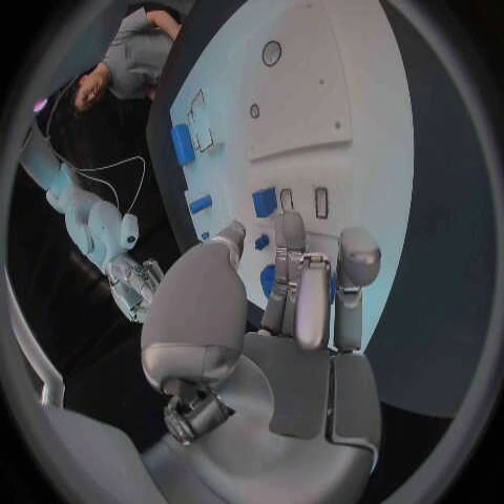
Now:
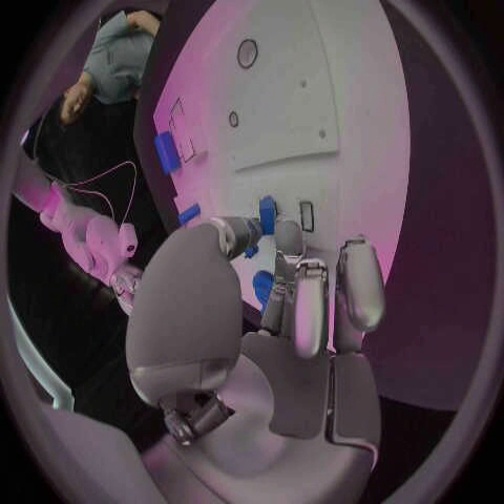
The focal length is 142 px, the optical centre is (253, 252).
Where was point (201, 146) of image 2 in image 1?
[218, 137]
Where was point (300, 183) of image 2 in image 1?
[316, 170]
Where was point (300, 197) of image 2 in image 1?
[316, 184]
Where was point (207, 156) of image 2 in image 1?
[223, 148]
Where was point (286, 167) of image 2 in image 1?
[302, 157]
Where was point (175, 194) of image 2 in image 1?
[186, 188]
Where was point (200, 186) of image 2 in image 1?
[213, 177]
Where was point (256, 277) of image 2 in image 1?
[265, 271]
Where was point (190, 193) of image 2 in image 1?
[202, 184]
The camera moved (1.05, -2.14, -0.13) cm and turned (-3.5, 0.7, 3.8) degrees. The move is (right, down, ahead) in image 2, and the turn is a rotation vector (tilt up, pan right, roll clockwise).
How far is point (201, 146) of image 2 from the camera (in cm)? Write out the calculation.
Match in image 1: (218, 137)
Lens distortion: too large to triangulate
Depth ≈ 15.6 cm
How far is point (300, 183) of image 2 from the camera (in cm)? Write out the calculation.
Match in image 1: (316, 170)
Lens distortion: too large to triangulate
Depth ≈ 10.6 cm
